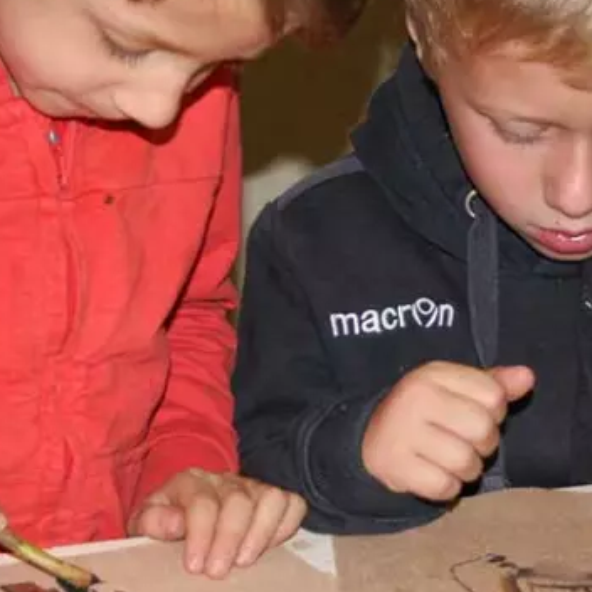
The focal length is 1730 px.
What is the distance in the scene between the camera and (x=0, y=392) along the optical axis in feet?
3.53

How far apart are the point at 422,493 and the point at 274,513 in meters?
0.09

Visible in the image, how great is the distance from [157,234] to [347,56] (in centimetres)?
52

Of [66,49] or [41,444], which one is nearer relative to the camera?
[66,49]

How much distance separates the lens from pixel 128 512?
3.86 feet

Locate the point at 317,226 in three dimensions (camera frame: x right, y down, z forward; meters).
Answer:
(0.01, -0.05, 1.20)

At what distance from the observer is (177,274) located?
3.74 feet

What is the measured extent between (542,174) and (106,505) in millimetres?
355

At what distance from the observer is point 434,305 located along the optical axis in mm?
1192

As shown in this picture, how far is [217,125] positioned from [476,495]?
301 millimetres

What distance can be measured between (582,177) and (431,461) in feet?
0.62

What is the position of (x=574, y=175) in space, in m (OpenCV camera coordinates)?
(0.16, -0.07, 1.01)

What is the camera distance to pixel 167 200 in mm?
1128

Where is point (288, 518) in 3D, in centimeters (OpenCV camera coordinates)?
(0, 13, 99)

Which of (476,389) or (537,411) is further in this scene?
(537,411)

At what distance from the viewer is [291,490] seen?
3.57 ft

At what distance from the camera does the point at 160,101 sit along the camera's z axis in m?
0.92

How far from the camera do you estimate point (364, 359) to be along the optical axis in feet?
3.91

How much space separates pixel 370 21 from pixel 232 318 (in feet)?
0.98

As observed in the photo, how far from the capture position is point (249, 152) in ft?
5.24
